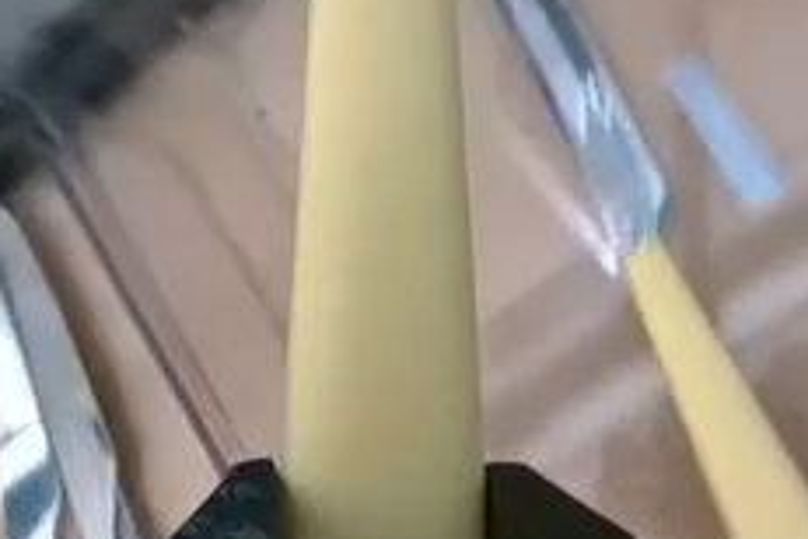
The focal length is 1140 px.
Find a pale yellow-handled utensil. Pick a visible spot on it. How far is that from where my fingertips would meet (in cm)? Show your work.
Where the fingertips would meet: at (380, 536), depth ≈ 11.0 cm
Pale yellow-handled utensil: at (379, 327), depth ≈ 9.8 cm
Forward = object depth - fingertip depth = 9.8 - 11.0 = -1.2 cm
Right of the fingertips ≈ -0.1 cm
Down from the fingertips ≈ -2.0 cm
Distance = √(forward² + right² + down²) = √((-1.2)² + (-0.1)² + (-2.0)²) = 2.3 cm
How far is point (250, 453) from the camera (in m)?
0.29
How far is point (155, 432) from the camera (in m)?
0.31
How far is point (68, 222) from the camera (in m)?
0.32
